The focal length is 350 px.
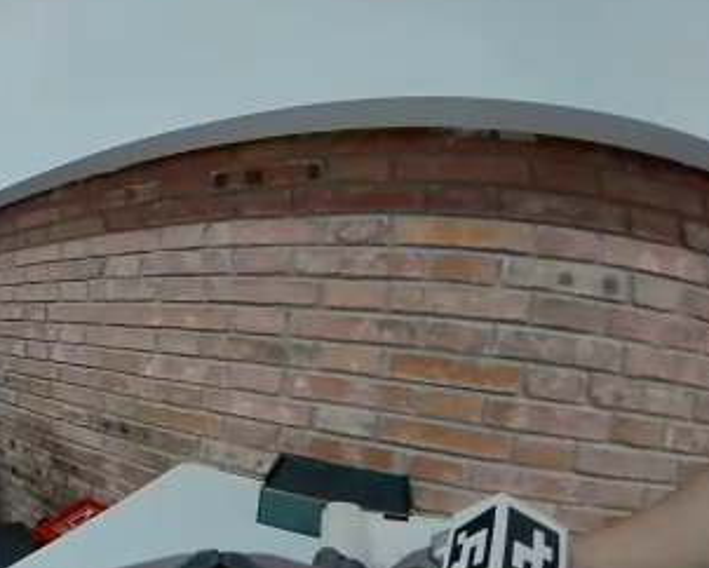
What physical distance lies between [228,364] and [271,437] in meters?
0.175

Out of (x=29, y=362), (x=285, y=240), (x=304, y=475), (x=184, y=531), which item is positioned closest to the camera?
(x=184, y=531)

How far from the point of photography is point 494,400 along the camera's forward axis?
62.0 centimetres

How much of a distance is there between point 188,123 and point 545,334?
709 millimetres

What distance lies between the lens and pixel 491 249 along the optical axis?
65.2 cm

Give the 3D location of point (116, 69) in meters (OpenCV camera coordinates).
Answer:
(-0.453, -0.500, 0.626)

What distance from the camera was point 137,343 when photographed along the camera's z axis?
0.713 metres

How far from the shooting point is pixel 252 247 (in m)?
0.703

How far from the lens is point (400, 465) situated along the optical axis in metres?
0.621

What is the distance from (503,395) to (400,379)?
7.15 inches

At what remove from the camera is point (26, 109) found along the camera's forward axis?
2.184ft

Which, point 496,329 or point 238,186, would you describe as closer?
point 496,329

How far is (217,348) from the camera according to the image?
0.688m

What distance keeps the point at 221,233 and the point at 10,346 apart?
33.95 inches

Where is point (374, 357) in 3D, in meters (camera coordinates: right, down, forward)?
(0.039, 0.130, 0.651)

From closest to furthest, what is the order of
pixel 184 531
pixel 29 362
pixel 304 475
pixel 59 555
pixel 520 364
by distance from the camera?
pixel 59 555, pixel 184 531, pixel 304 475, pixel 520 364, pixel 29 362

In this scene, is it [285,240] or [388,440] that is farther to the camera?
[285,240]

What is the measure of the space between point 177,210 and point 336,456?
2.059 feet

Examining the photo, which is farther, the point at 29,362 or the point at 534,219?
the point at 29,362

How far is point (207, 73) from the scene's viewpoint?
59.1 cm

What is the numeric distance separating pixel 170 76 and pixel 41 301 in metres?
0.733

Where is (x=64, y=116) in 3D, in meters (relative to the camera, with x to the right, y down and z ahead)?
(-0.616, -0.443, 0.638)

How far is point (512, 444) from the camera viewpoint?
606 mm
